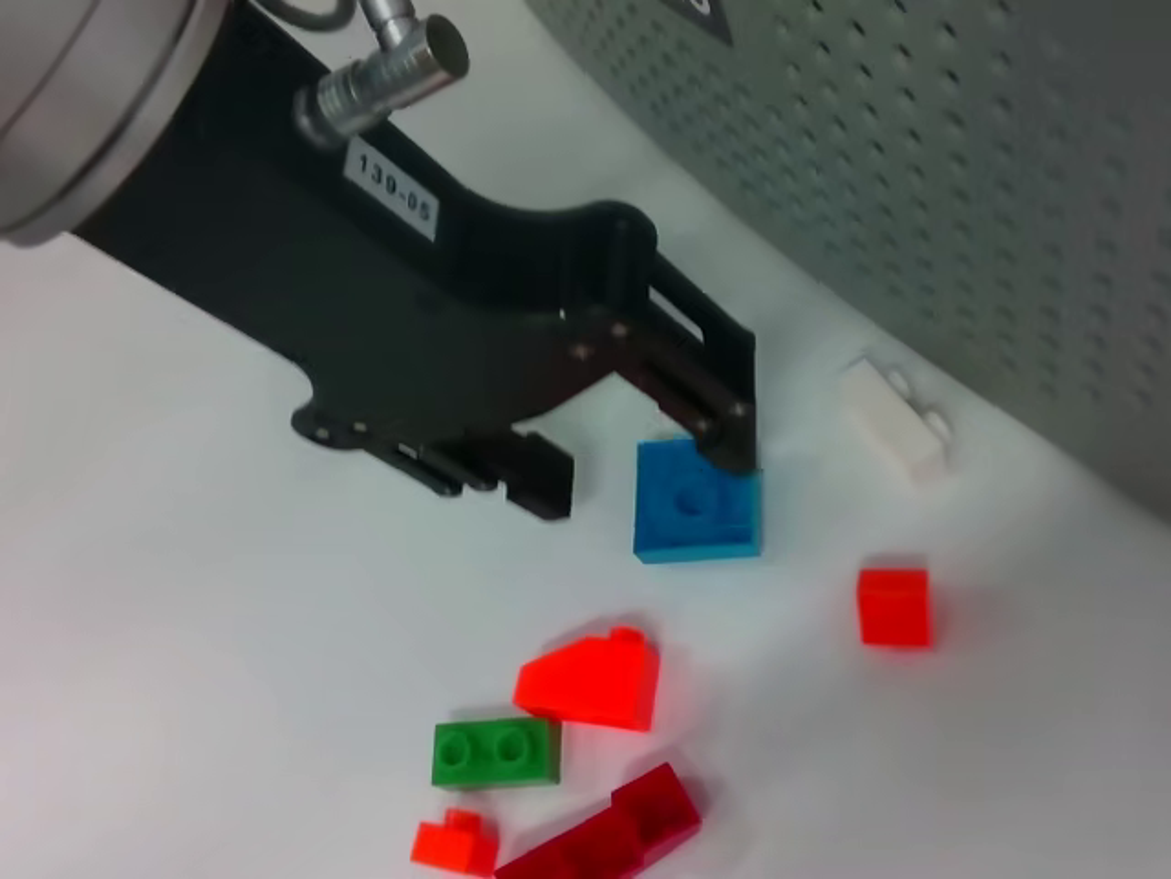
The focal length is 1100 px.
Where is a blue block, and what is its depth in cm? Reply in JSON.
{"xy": [696, 500], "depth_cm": 28.7}
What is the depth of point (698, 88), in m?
0.27
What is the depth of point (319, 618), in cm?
32.5
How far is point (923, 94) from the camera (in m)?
0.19
